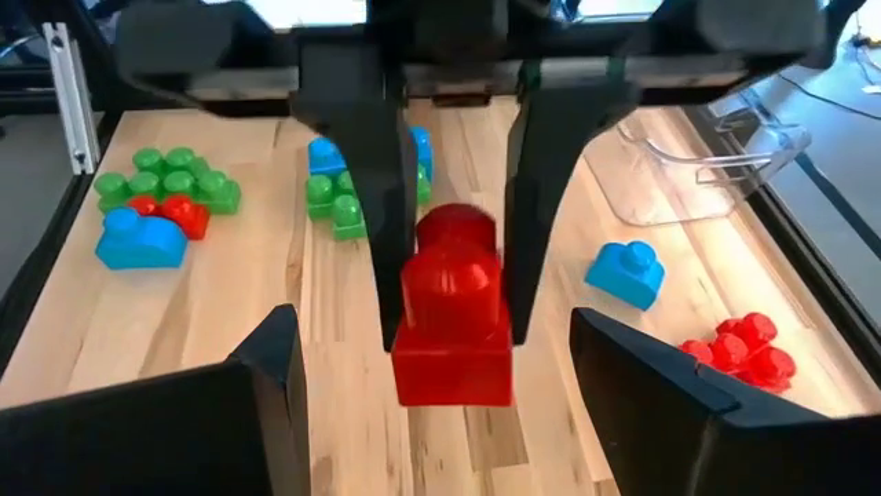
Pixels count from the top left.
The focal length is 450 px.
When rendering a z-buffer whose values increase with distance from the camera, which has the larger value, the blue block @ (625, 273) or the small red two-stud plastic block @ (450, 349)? The blue block
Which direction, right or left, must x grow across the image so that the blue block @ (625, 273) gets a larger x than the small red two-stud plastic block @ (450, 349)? Right
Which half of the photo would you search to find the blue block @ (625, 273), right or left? Right
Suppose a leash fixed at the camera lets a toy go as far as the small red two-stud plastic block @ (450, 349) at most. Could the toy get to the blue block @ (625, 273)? No
